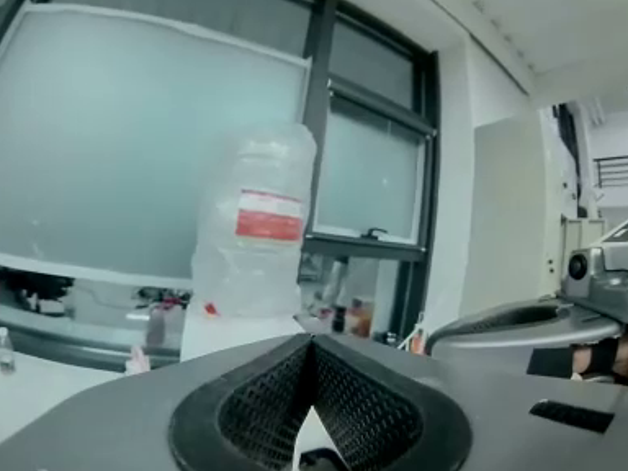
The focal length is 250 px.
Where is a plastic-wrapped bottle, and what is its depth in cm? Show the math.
Position in the image: (257, 197)
Edge pixels: (243, 316), (262, 127)
Span in the image = √((262 - 243)² + (316 - 127)²) = 190 px
Actual span ≈ 41.5 cm
Distance = focal length · actual span / span in the image = 250 · 41.5 / 190 = 54.6 cm
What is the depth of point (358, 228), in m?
1.296
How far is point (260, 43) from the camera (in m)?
1.106
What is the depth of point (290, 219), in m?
0.544
